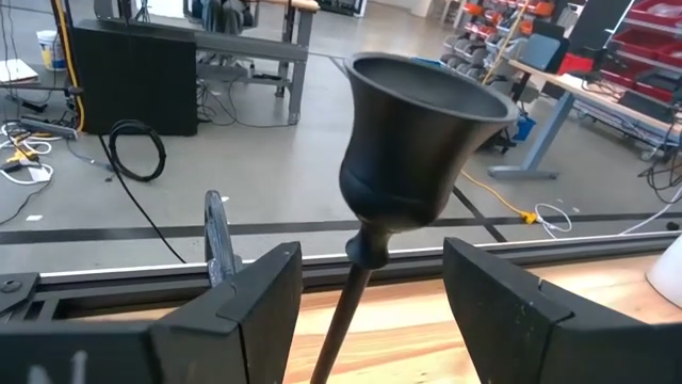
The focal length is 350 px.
Query: I need to know whether the black holder @ column 410, row 160 is less than 0.029 m from the hand's fingertips.
Result: no
